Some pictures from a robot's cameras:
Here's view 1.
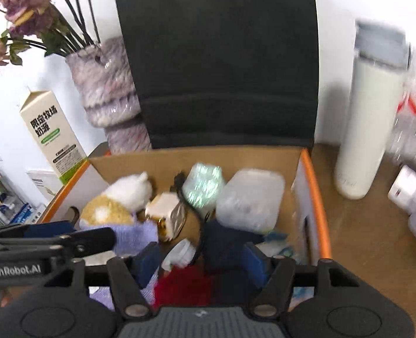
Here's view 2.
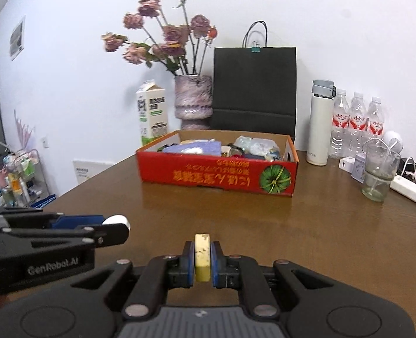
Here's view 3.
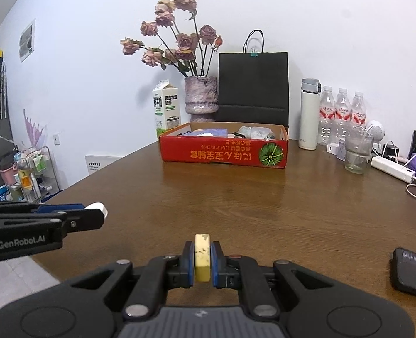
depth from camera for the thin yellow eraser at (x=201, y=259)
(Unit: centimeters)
11.0 cm
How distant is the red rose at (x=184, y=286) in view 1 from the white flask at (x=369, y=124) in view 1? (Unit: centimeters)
26.1 cm
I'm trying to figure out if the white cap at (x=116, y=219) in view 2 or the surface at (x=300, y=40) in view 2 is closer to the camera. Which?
the white cap at (x=116, y=219) in view 2
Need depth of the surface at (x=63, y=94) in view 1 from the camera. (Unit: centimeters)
48.7 cm
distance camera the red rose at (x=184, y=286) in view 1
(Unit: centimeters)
17.0 cm
